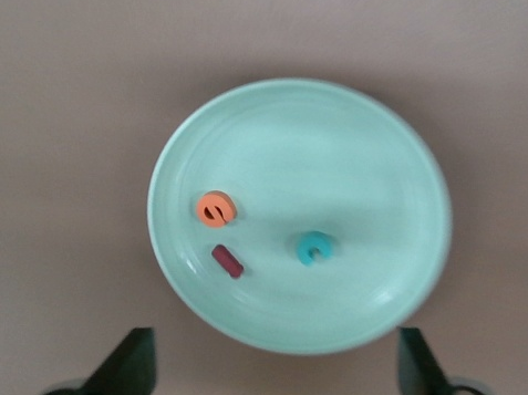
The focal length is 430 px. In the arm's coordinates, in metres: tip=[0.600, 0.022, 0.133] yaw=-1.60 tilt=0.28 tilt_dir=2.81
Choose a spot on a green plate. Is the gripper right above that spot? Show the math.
Green plate: pixel (309, 155)
Where the gripper would land: (306, 194)
Gap right in the image: about 0.003 m
Gap up in the image: about 0.028 m
Image right, in the arm's axes = (cos(yaw), sin(yaw)) = (cos(-1.60), sin(-1.60)) = (-0.029, -1.000)
Image up, in the arm's axes = (-sin(yaw), cos(yaw)) = (1.000, -0.029)
Move = gap right * image right + gap up * image up = 0.003 * (-0.029, -1.000) + 0.028 * (1.000, -0.029) = (0.028, -0.004) m
New position = tip + move = (0.600, 0.022) + (0.028, -0.004) = (0.628, 0.018) m
Distance to move = sqrt(0.028^2 + (-0.004)^2) = 0.028 m
Lined up (within 0.02 m)? 0.028 >= 0.02, so no
